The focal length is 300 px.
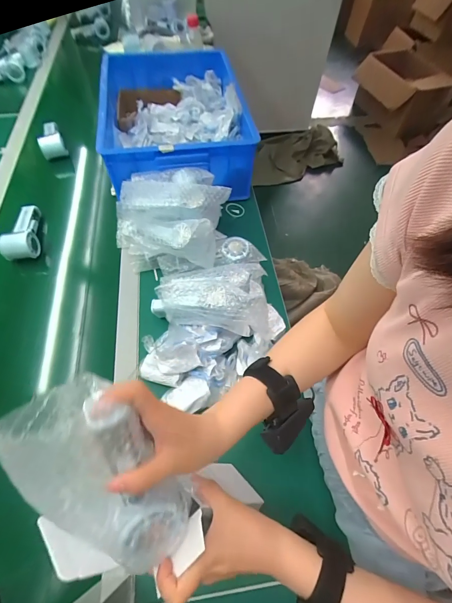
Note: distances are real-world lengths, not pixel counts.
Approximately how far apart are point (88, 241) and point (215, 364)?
1.145 m

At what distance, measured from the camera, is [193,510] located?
0.283 m

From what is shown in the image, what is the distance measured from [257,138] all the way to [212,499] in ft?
2.228

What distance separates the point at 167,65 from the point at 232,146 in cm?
43.4

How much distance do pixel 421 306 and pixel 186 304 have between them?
0.382m

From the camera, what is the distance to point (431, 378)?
182mm

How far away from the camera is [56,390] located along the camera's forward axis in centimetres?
24.0

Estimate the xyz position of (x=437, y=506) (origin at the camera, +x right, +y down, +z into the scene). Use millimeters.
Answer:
(128, 124, 181)

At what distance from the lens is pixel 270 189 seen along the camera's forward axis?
6.579 ft

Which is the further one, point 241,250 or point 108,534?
point 241,250

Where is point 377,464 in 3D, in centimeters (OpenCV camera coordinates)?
(13.2, 14.2, 26.0)

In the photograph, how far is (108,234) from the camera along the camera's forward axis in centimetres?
138.8

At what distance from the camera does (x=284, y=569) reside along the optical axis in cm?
27.4

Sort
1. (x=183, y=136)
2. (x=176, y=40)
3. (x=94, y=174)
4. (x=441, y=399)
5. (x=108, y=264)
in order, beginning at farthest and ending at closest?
(x=108, y=264), (x=94, y=174), (x=176, y=40), (x=183, y=136), (x=441, y=399)

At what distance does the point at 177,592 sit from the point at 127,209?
54.4 centimetres

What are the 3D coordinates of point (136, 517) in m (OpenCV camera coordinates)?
(-0.073, 0.177, 0.244)

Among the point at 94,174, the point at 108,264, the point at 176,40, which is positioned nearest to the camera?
the point at 176,40

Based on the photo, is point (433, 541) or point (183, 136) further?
point (183, 136)

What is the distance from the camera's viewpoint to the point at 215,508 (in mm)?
291

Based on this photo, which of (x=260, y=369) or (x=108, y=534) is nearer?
(x=108, y=534)

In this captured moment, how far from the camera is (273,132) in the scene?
2149 millimetres

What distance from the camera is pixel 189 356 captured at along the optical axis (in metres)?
0.509

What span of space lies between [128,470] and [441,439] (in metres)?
0.218
